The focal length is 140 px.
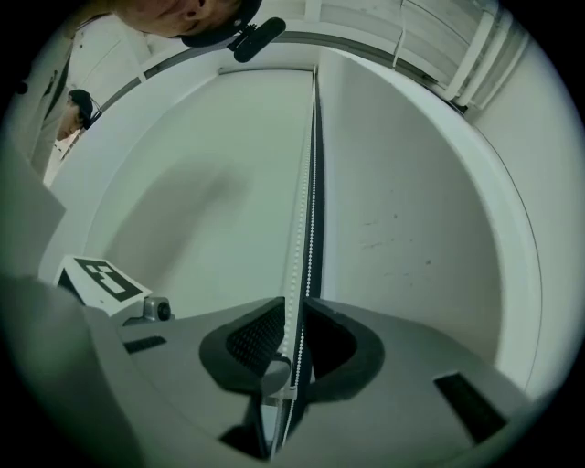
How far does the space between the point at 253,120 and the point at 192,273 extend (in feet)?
1.410

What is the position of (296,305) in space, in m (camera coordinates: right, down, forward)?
(0.005, 0.109, 0.190)

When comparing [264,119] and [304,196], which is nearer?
[304,196]

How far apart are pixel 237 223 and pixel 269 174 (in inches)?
4.72

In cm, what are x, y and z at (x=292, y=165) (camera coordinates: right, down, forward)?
(-0.2, -14.1, 27.6)

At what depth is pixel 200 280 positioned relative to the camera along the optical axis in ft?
0.616

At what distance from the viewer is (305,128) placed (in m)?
0.330

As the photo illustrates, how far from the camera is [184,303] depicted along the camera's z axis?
17.1cm

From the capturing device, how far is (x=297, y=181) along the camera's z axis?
0.263 meters

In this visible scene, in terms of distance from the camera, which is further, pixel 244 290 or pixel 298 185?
pixel 298 185

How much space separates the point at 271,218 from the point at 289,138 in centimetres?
22.9

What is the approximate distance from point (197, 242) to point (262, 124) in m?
0.352

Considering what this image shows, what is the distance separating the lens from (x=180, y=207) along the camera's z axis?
228mm

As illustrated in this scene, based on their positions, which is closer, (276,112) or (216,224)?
(216,224)

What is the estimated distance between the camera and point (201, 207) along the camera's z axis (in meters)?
0.231

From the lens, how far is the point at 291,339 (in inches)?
6.68

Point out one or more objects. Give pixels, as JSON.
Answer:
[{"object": "chain strands", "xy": [302, 210]}]

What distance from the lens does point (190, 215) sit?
22.4cm
